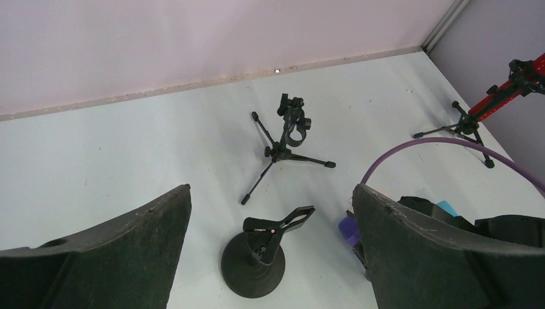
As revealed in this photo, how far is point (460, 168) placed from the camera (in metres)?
0.65

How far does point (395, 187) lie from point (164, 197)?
1.877 feet

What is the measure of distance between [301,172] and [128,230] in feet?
1.65

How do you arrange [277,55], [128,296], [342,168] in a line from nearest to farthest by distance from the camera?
[128,296]
[342,168]
[277,55]

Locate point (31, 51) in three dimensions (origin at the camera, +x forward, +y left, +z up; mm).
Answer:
(462, 409, 174)

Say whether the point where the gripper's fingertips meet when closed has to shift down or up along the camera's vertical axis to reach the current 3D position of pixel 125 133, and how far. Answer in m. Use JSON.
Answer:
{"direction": "up", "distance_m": 0.062}

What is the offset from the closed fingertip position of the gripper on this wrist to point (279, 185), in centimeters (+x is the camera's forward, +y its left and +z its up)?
(40.8, -1.1, -4.3)

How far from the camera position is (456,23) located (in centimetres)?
79.3

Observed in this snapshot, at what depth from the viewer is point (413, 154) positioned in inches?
25.56

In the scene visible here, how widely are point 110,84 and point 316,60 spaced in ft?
1.65

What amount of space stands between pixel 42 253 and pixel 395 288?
4.05 inches

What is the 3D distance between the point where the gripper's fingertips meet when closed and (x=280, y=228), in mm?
148

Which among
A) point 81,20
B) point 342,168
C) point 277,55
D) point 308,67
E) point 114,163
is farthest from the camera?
point 308,67

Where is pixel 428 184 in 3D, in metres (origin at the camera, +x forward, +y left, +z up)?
(0.615, -0.344, -0.066)

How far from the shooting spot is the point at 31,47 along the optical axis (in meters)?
0.46

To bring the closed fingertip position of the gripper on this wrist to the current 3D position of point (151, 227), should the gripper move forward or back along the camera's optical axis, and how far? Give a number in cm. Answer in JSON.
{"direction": "back", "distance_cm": 4.8}

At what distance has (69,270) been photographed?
6.1 cm

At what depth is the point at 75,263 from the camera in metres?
0.06

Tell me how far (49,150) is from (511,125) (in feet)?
3.54

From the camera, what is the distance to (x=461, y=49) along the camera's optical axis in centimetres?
80.2

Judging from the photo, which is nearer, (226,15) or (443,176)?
(226,15)

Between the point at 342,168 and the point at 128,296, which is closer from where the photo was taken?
the point at 128,296

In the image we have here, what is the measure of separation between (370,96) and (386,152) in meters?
0.18

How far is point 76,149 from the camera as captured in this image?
527 mm

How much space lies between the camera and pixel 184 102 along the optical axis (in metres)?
0.62

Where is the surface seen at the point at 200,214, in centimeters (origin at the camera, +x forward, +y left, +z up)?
(50.6, 13.6, -10.8)

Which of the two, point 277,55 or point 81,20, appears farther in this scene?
point 277,55
